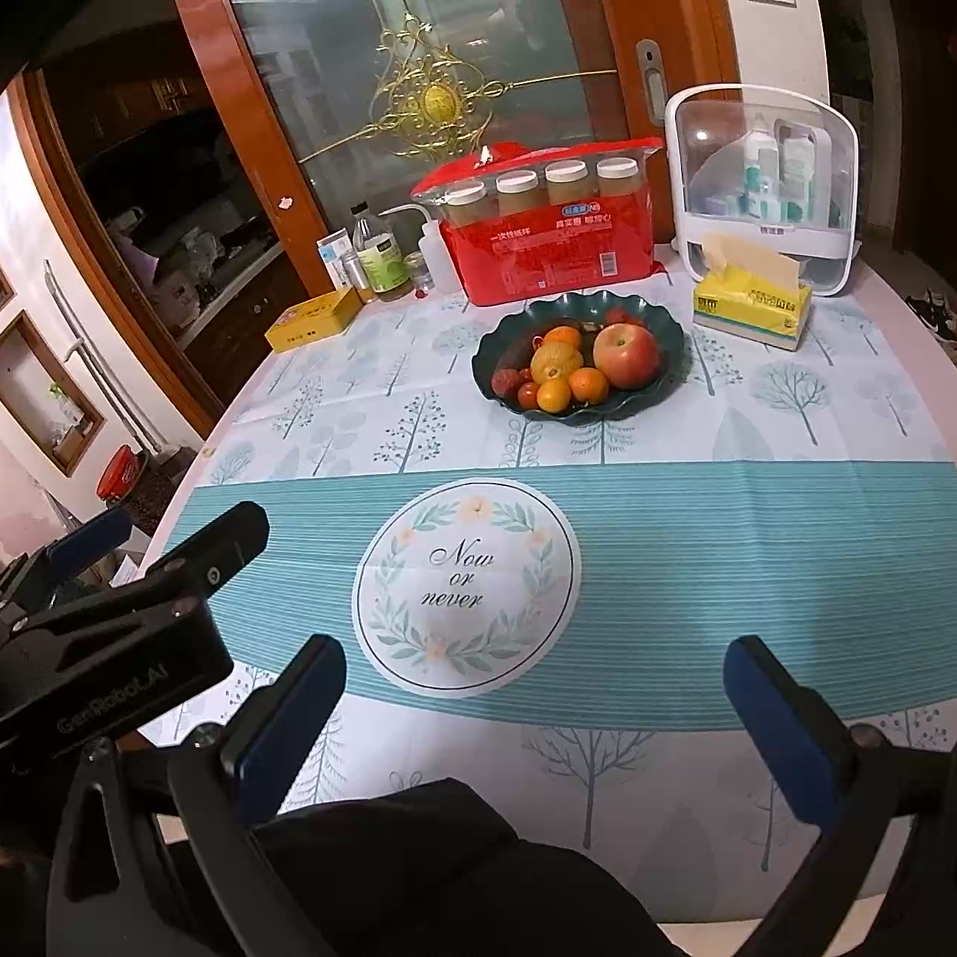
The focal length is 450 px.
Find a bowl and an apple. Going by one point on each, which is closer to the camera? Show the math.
Bowl: at (506, 347), depth ≈ 53.3 cm
Apple: at (625, 350), depth ≈ 41.1 cm
Compare the depths: 41.1 < 53.3
Closer: apple
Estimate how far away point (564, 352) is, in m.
0.43
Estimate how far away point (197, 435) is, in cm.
124.7
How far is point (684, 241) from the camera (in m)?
0.51
